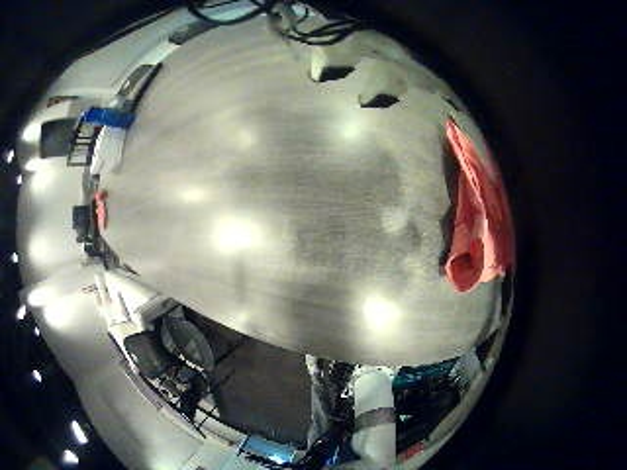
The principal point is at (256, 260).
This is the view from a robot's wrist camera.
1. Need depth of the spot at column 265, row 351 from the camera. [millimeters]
about 1257 mm
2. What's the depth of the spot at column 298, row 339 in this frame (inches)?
about 8.3 in
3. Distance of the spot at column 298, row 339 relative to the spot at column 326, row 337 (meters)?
about 0.043 m
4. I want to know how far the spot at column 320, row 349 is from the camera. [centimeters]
about 20.0 cm
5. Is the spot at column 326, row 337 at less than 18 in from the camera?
yes
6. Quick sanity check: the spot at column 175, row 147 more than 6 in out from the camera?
yes
